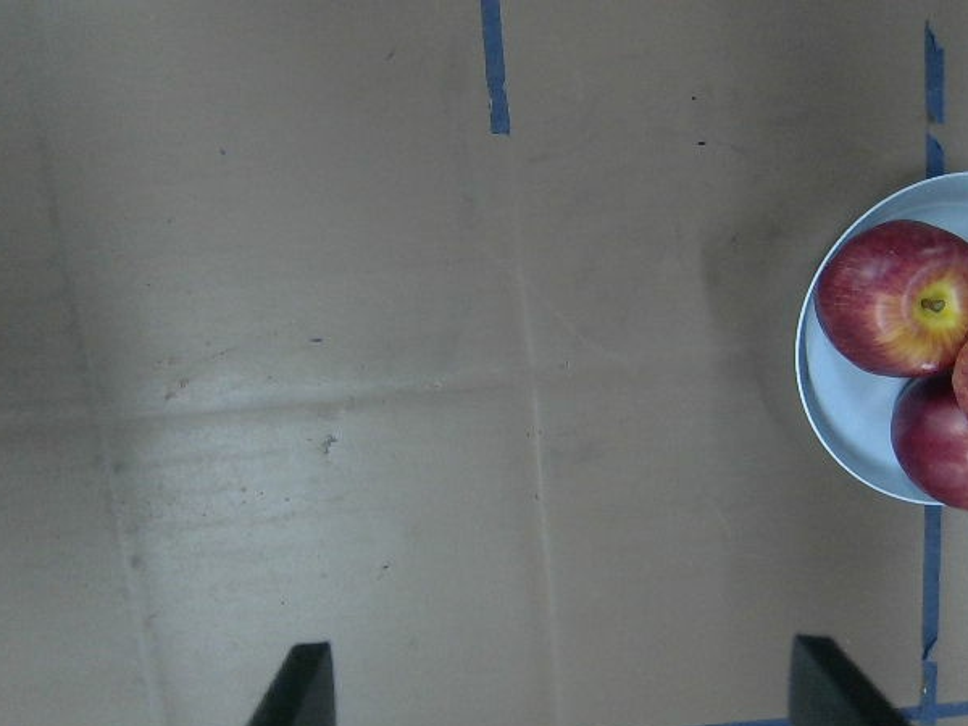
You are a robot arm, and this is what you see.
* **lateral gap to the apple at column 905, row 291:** Right by 17.7 centimeters.
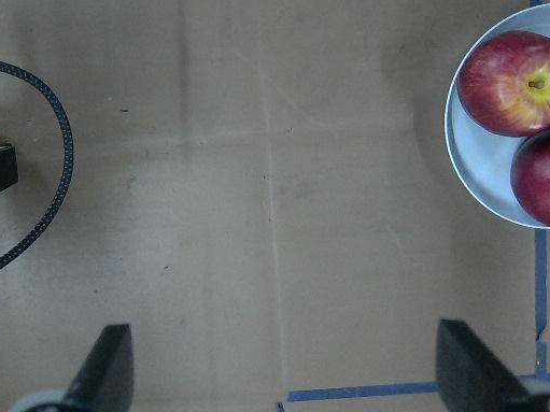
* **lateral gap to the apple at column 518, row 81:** Right by 17.9 centimeters.
